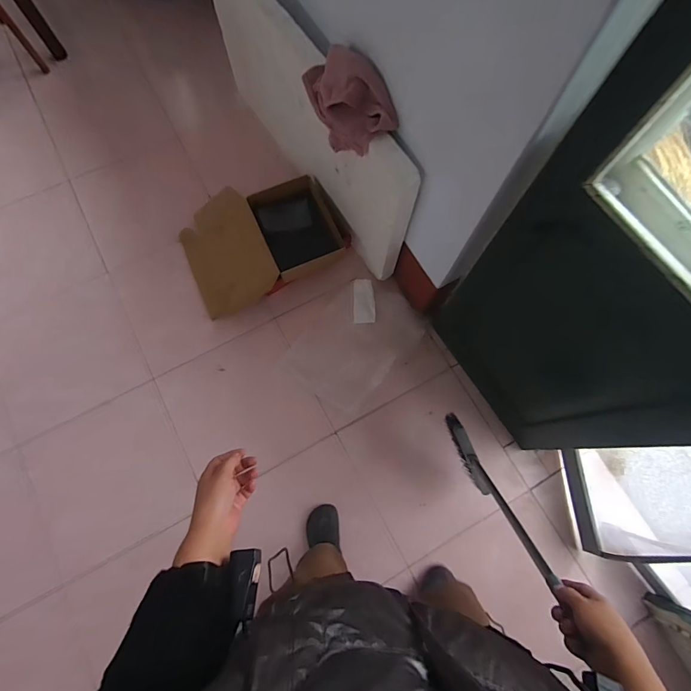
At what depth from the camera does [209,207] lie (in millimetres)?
1555

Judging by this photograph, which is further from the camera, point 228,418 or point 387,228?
point 228,418

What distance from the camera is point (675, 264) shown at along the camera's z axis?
584 millimetres

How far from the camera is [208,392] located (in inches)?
57.98

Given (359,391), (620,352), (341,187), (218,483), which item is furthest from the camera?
(359,391)

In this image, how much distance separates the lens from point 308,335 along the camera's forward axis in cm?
155.2

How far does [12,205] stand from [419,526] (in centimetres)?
224.4

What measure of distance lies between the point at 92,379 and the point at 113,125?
1.273m

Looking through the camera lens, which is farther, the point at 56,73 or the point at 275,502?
the point at 56,73

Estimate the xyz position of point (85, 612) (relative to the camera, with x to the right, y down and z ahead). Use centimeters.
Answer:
(-105.0, 107.9, 153.1)

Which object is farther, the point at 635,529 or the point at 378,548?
the point at 635,529

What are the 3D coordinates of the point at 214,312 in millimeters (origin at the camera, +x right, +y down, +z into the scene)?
(-528, -134, 1534)

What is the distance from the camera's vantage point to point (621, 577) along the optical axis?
4.801 feet

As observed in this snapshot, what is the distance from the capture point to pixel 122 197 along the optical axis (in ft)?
5.818

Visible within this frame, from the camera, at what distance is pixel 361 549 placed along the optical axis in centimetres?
131.8

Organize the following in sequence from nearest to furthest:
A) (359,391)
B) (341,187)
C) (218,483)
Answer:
1. (218,483)
2. (341,187)
3. (359,391)

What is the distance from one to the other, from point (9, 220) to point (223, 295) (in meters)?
1.128

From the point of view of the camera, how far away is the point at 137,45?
2130 mm

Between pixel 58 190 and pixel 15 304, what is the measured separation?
0.559 metres

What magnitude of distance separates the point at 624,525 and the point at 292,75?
6.932 ft

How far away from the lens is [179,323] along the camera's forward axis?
5.047 ft

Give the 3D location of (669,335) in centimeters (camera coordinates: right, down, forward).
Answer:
(70.4, -2.1, 82.4)

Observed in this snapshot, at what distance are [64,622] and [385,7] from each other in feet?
7.658
